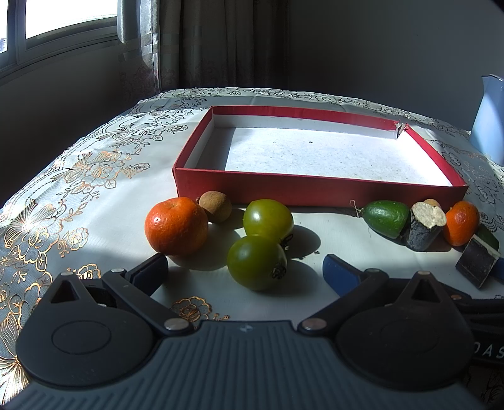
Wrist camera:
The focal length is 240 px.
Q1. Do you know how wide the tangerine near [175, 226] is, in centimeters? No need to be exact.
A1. roughly 4 cm

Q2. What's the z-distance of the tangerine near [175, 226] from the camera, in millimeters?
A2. roughly 140 mm

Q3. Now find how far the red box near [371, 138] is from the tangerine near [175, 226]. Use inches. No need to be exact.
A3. roughly 13 in

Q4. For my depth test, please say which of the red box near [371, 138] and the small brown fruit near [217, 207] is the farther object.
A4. the red box

